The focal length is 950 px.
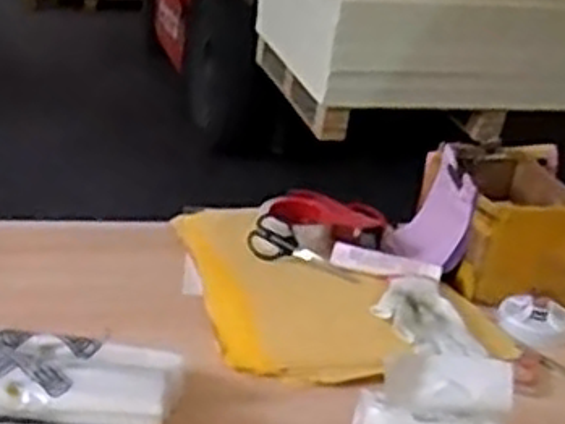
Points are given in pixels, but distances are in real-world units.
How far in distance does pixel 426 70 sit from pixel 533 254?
1346 mm

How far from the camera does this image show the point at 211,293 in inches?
47.60

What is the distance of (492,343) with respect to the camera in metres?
1.160

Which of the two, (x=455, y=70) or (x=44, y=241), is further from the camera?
(x=455, y=70)

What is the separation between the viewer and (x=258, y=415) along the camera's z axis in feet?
3.372

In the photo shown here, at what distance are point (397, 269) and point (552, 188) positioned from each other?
26.5cm

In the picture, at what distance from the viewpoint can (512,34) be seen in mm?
2518

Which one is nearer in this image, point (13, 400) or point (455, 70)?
point (13, 400)

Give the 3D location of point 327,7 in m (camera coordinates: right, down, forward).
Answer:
(0.106, -0.499, 2.412)

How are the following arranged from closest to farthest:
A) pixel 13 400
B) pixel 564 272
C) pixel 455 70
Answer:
pixel 13 400 < pixel 564 272 < pixel 455 70

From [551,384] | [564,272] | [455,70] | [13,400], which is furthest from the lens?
[455,70]

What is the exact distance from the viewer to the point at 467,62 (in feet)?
8.354

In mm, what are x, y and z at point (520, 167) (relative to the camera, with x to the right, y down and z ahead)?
(332, -60, 1400)

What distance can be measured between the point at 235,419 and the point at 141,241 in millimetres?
387

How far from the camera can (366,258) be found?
50.90 inches

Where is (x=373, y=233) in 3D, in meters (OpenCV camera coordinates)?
(0.121, 0.031, 1.316)

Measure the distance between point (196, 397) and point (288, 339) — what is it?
0.153m

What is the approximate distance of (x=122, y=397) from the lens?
0.892 meters

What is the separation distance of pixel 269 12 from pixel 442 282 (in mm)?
1674

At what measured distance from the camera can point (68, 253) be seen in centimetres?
128.5

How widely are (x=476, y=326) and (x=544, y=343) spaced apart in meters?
0.094

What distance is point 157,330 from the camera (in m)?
1.127
